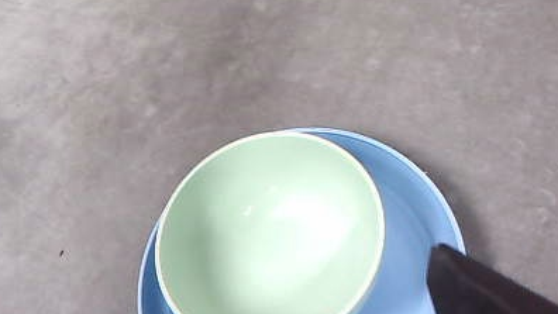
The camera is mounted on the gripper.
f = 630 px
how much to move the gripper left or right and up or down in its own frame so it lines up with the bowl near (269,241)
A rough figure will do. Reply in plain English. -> The alignment correction needed for the bowl near (269,241) in gripper coordinates is 5 cm right and 16 cm down.
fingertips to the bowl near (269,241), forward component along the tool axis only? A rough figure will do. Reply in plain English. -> Ignoring sideways offset, the bowl near (269,241) is ahead of the fingertips along the gripper's pointing direction by 26 cm.
